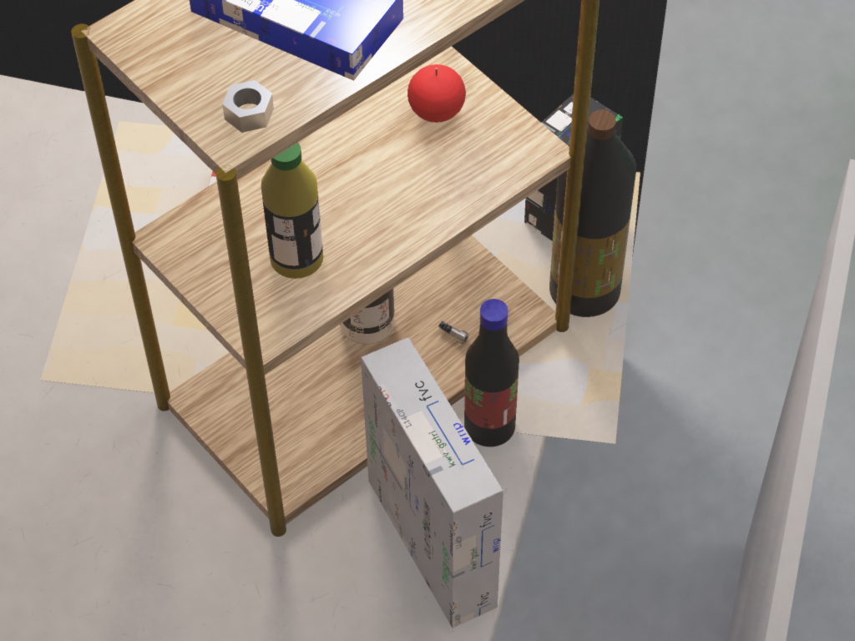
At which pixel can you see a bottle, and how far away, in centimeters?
(491,379), 206.7 centimeters

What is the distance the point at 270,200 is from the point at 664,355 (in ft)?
5.020

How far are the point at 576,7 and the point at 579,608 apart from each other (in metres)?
0.966

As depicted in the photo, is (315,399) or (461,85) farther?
(315,399)

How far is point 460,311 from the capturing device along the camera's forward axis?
7.453 feet

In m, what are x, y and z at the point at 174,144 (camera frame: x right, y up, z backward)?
(-0.330, 0.229, -2.452)

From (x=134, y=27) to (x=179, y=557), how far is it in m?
0.661

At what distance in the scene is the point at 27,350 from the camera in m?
2.266

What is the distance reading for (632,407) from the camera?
10.436 ft

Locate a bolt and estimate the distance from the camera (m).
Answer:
[454,332], 2.239 m

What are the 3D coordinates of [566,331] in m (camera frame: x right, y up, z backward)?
(0.168, -0.014, -2.275)

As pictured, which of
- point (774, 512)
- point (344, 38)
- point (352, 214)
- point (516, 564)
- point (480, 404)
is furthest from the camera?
point (516, 564)

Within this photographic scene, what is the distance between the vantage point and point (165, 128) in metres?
2.469

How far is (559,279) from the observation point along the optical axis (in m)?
2.194

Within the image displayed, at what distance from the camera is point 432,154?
2017 mm

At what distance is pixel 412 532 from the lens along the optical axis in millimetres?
2045

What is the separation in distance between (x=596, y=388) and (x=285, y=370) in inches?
14.56

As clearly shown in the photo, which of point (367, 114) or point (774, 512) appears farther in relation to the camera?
point (774, 512)

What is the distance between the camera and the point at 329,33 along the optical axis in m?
1.655
